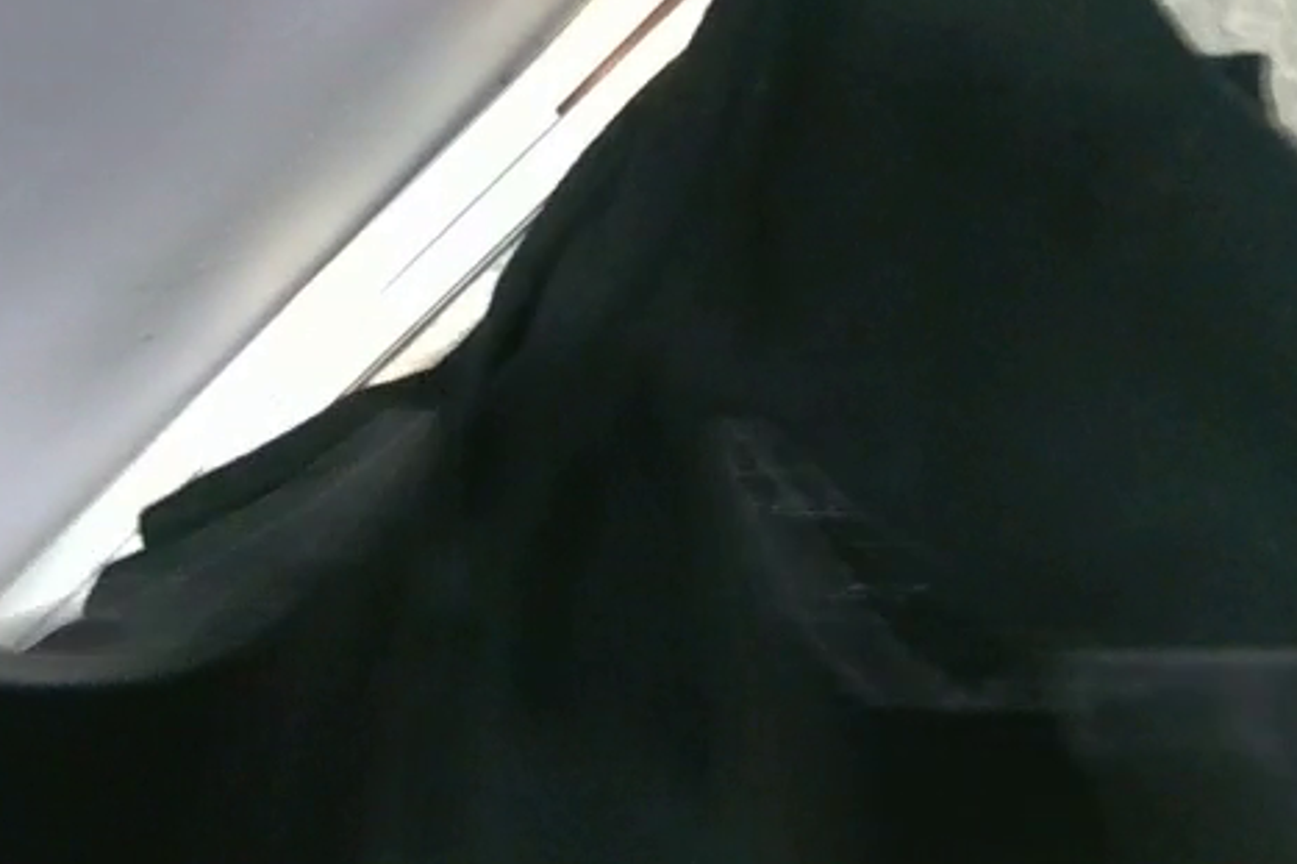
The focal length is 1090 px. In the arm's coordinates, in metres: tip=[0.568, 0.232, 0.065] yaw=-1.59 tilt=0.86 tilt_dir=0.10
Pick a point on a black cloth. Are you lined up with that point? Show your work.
Black cloth: at (942, 348)
Spot straight below the gripper: (612, 414)
Offset right in the image ≈ 0.053 m
Offset up in the image ≈ 0.012 m
Image right, in the arm's axes = (cos(yaw), sin(yaw)) = (cos(-1.59), sin(-1.59)) = (-0.019, -1.000)
Image up, in the arm's axes = (-sin(yaw), cos(yaw)) = (1.000, -0.019)
Move = offset right × image right + offset up × image up = 0.053 × (-0.019, -1.000) + 0.012 × (1.000, -0.019) = (0.011, -0.053) m
New position = tip + move = (0.568, 0.232) + (0.011, -0.053) = (0.579, 0.179) m
Length of the move = √(0.011² + (-0.053)²) = 0.054 m
Lined up (within 0.02 m)? 0.054 ≥ 0.02, so no
